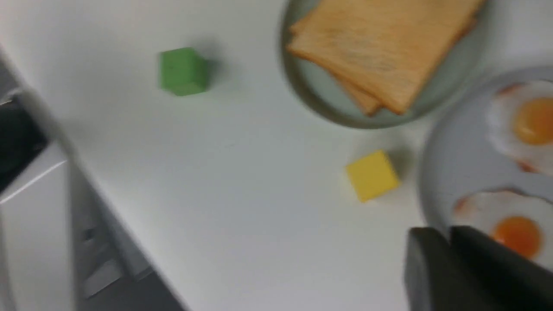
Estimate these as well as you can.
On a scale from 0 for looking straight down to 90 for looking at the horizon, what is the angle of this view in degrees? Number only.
16
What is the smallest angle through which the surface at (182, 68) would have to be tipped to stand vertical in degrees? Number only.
88
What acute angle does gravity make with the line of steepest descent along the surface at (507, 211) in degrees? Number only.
86
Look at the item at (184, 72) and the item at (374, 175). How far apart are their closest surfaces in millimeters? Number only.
166
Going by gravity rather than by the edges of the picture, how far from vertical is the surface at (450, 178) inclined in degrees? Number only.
88
